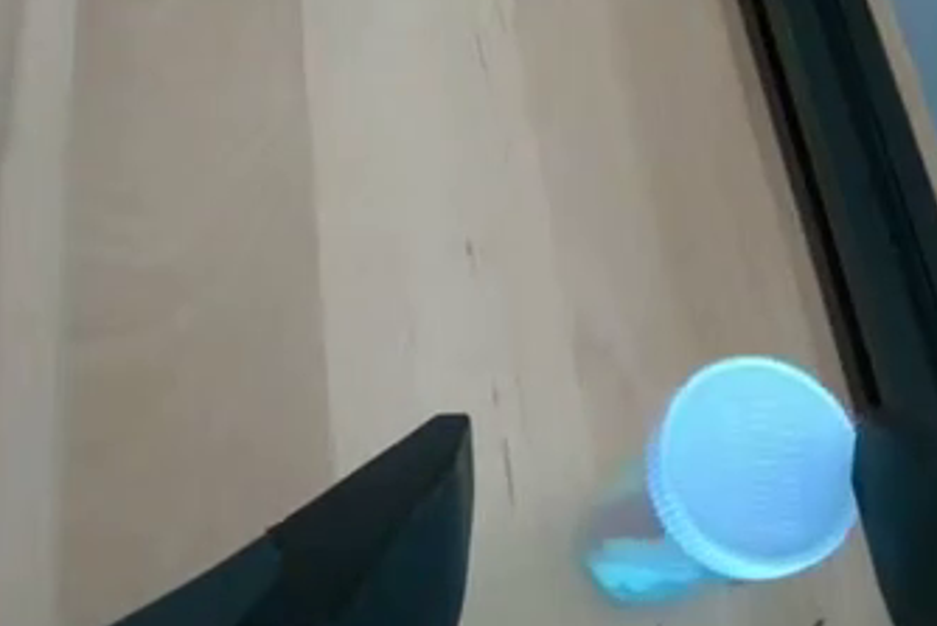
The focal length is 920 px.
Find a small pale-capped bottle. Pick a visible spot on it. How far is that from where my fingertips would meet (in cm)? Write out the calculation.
Where the fingertips would meet: pixel (684, 461), depth ≈ 10.9 cm
Small pale-capped bottle: pixel (753, 473), depth ≈ 10.9 cm
Ahead = object depth - fingertip depth = 10.9 - 10.9 = 0.0 cm
Right of the fingertips ≈ 0.8 cm
Down from the fingertips ≈ 0.1 cm
Distance = √(ahead² + right² + down²) = √(0.0² + 0.8² + 0.1²) = 0.8 cm
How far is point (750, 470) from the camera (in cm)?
10.9
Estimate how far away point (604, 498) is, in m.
0.17
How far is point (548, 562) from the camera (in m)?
0.16
